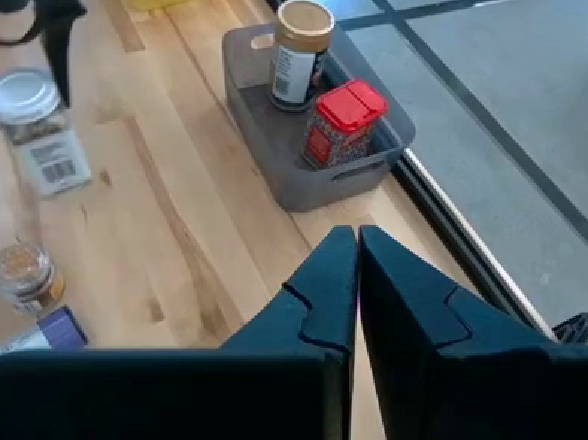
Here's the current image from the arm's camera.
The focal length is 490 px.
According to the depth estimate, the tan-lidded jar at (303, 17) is 486mm from the camera.
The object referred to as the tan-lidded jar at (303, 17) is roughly 117mm long.
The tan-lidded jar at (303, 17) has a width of 49mm.
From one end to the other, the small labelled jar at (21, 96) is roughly 102mm.
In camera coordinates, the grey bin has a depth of 445mm.
